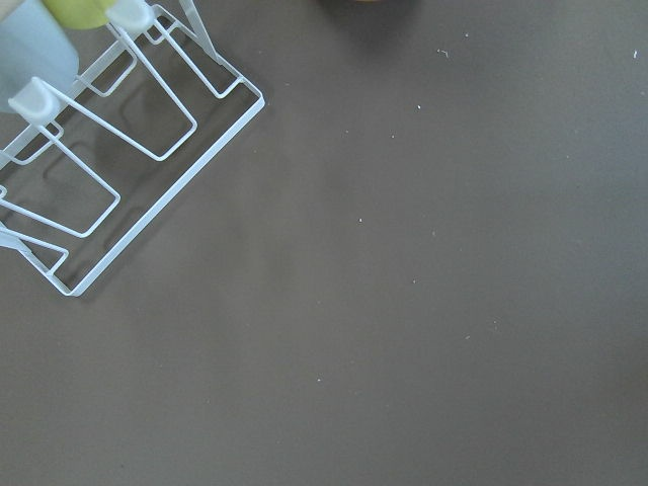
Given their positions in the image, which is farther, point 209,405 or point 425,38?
point 425,38

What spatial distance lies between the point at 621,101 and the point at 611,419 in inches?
10.38

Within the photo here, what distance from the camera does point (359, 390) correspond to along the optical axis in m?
0.37

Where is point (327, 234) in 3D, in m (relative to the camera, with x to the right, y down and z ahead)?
(0.003, -0.009, 0.389)

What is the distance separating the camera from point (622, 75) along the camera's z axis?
0.41m

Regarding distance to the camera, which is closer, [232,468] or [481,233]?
[232,468]

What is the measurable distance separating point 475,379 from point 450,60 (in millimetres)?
270

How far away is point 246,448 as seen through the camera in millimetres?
363

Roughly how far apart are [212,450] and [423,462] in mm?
163

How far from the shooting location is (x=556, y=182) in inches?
15.45

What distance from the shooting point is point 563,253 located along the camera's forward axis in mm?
383

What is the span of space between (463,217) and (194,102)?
0.816 feet

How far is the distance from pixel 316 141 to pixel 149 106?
0.15 metres

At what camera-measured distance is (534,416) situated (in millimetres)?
363

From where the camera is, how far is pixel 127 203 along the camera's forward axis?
395 mm

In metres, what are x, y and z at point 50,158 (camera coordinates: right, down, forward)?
(-0.234, -0.075, 0.402)

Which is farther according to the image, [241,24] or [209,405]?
[241,24]

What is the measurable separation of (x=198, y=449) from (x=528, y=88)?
402mm

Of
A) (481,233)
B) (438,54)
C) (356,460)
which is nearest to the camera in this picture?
(356,460)

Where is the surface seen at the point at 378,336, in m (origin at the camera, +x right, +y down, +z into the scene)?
(0.043, 0.072, 0.375)

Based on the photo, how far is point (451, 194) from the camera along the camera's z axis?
392 millimetres

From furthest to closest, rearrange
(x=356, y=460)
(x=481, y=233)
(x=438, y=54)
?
(x=438, y=54) > (x=481, y=233) > (x=356, y=460)

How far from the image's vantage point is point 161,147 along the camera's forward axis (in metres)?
0.40
